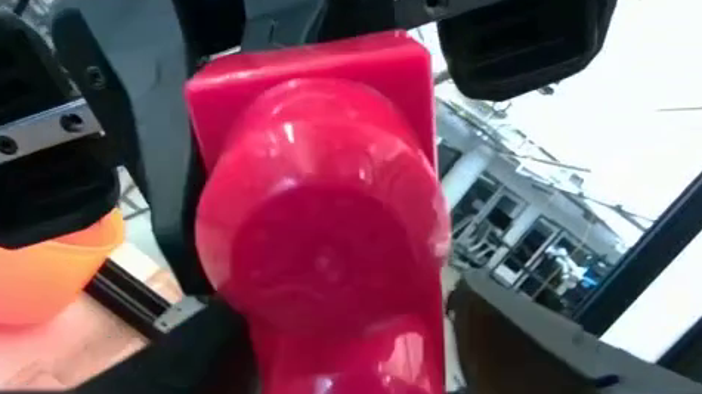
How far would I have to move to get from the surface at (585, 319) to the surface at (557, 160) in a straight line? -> ~424.5 cm
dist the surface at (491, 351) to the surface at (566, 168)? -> I'd say 479.6 cm.
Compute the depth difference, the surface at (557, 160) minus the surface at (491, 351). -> That's about 441.7 cm.
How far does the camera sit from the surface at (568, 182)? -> 445.6 cm from the camera.
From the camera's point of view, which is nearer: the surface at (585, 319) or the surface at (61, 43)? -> The surface at (61, 43) is closer to the camera.
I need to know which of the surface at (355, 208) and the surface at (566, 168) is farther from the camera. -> The surface at (566, 168) is deeper.
